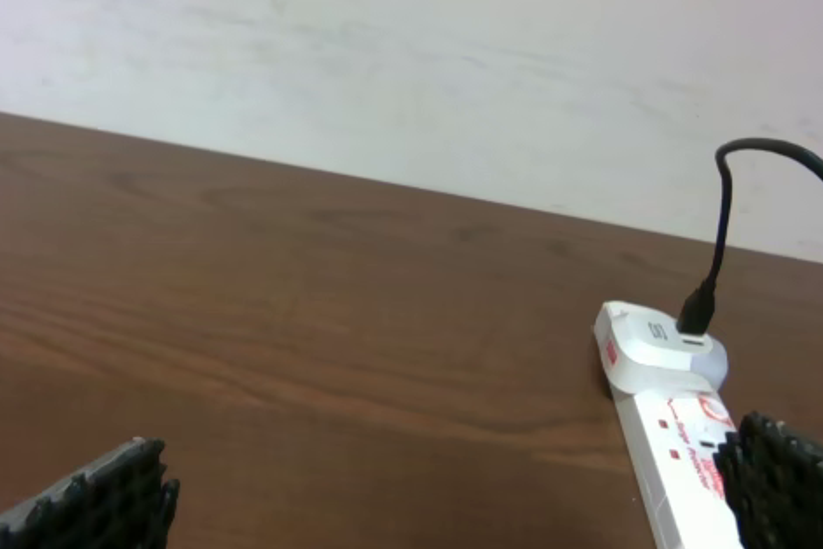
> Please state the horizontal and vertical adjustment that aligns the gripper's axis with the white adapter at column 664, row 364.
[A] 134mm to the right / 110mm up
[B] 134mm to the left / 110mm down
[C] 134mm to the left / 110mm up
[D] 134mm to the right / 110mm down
[D]
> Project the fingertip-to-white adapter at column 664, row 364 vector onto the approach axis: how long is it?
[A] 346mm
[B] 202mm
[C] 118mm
[B]
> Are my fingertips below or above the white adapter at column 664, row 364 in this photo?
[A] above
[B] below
[B]
